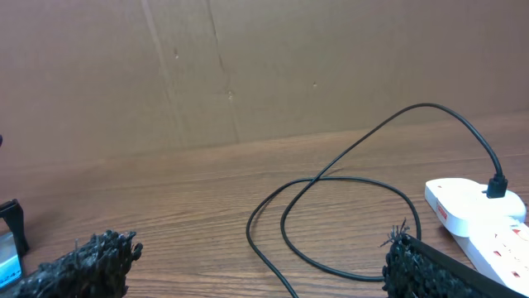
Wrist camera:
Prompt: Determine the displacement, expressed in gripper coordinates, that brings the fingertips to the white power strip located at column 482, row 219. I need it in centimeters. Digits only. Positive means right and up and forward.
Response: [+21.3, -10.0, +13.6]

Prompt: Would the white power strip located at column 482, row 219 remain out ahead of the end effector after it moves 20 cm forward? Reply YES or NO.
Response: NO

